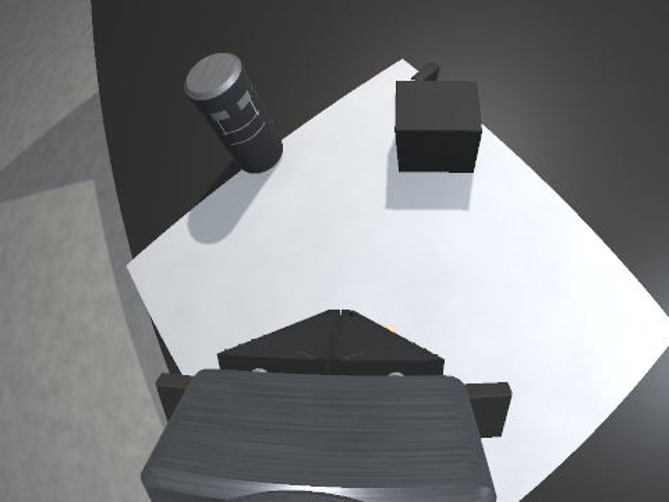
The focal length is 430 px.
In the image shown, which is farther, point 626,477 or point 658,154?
point 658,154

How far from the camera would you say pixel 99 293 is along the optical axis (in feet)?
4.135

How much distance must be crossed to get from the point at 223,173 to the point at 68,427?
3.955 ft

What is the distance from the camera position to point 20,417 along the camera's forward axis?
3.849 feet

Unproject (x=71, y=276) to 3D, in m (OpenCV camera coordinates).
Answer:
(-0.928, 0.090, 1.308)

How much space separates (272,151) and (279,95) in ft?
0.332

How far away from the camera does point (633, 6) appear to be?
440 mm

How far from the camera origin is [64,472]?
1.079m

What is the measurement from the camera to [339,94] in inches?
18.11

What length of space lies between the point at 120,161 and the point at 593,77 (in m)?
0.593

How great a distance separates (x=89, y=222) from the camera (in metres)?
1.367

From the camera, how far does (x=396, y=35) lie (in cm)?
47.8

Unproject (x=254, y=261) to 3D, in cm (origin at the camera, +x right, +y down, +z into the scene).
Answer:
(-7.8, 1.0, 40.8)

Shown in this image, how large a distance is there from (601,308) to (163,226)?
0.451 meters

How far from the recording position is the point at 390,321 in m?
0.364

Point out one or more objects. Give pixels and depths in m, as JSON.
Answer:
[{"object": "can", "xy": [234, 112], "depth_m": 0.343}, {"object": "plug", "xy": [427, 73], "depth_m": 0.430}, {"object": "block", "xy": [436, 126], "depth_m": 0.338}]

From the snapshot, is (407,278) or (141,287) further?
(141,287)
